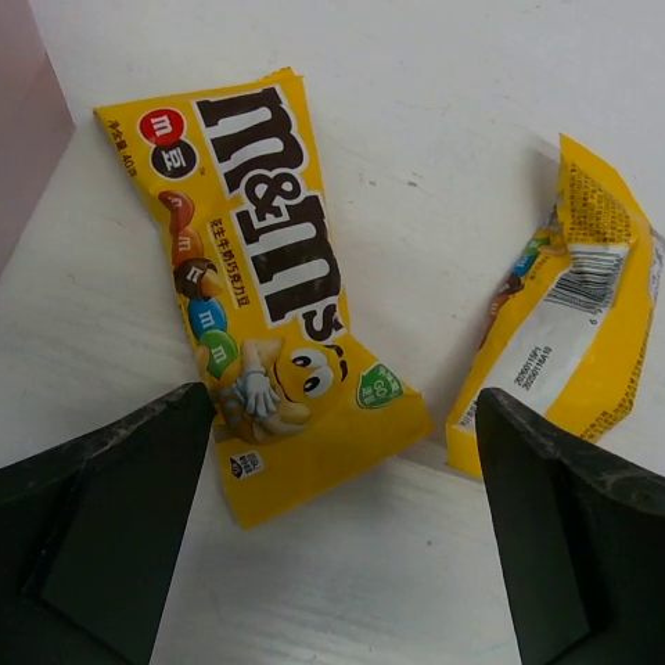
Counting only the direction the gripper points, the yellow snack packet at pixel <223, 165> is ahead of the jaw tips by 5.5 cm.
Relative to the end effector, the yellow snack packet at pixel <223, 165> falls on the left.
